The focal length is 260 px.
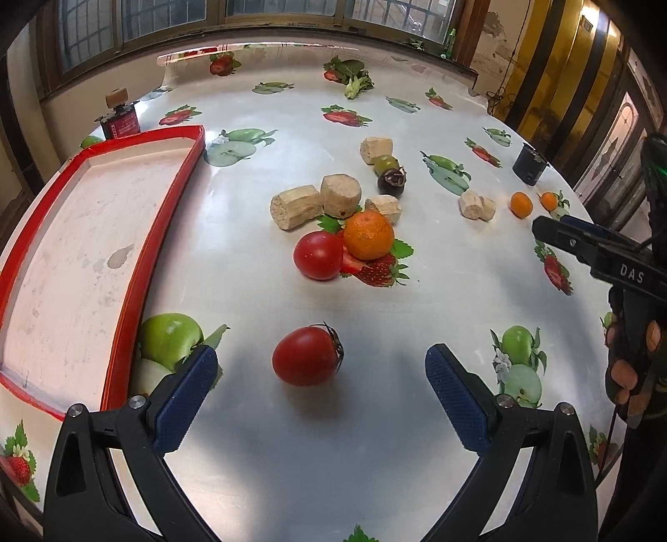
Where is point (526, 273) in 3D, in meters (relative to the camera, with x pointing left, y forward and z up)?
(-0.222, 0.211, 0.000)

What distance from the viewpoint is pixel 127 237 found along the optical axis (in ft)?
0.570

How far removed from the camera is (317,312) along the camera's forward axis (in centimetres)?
16.3

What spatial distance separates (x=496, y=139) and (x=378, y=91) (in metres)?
0.302

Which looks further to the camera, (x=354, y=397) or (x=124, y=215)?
(x=124, y=215)

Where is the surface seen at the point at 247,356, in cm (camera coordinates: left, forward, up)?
(4.3, 14.1, -4.9)

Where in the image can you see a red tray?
(83, 233)

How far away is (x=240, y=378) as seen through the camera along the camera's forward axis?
13.4 centimetres

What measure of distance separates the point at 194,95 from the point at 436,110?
52.2 centimetres

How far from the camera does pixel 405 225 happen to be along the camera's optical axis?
0.218 meters

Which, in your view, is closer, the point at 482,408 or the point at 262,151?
the point at 482,408

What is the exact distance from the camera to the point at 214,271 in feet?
0.558

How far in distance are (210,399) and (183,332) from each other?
4.6 centimetres

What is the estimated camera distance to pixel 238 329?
0.150 meters

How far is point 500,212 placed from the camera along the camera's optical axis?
26.3 cm

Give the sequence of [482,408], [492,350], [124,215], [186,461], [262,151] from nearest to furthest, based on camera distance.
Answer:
[482,408] → [186,461] → [492,350] → [124,215] → [262,151]

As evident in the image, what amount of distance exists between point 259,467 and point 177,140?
1.060ft

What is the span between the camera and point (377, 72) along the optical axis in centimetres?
46.6
